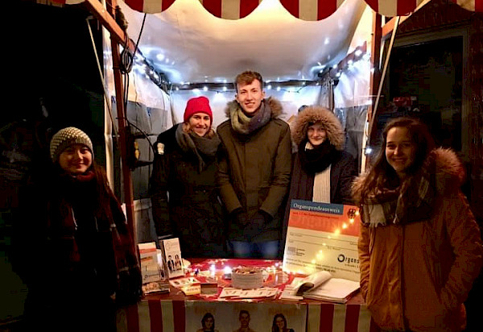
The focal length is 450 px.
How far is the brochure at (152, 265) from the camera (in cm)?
199.0
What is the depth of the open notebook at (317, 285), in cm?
186.4
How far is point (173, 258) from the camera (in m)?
2.07
